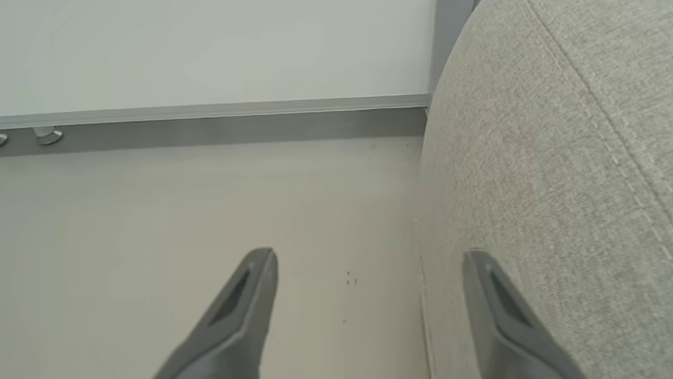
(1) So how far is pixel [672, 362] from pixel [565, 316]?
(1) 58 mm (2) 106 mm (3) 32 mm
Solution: (3)
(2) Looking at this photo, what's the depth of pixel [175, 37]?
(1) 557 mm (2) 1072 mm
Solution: (1)
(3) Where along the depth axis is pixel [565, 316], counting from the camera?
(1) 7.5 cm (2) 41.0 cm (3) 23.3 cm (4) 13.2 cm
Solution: (4)
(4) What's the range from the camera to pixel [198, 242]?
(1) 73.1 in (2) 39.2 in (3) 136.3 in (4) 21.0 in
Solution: (4)
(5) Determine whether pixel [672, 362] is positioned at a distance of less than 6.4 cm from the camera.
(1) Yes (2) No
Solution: (2)
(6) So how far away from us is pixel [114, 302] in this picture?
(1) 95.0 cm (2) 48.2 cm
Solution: (2)
